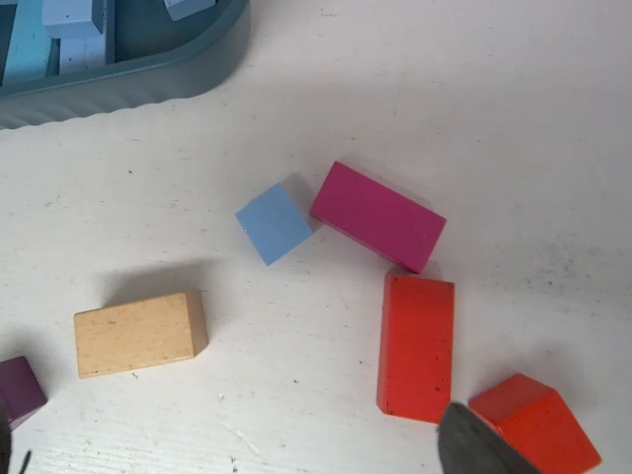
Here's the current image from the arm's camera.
Need depth of pixel (617,217) from the camera. Give it in cm. Use a full sentence.
Answer: The z-distance from the camera to pixel (617,217) is 24.1 cm.
Could you tell me how far apart pixel (493,108) and pixel (92,168) really are? Give it in cm. Use a full sentence.
Answer: Pixel (493,108) and pixel (92,168) are 22.8 cm apart.
Depth estimate for pixel (415,291), please. Give it in cm. Use a full sentence.
Answer: The camera's distance to pixel (415,291) comes out to 21.6 cm.
How far from the camera would you say pixel (370,14) is? Give it in cm. Use a full sentence.
Answer: By my estimate, pixel (370,14) is 24.1 cm from the camera.
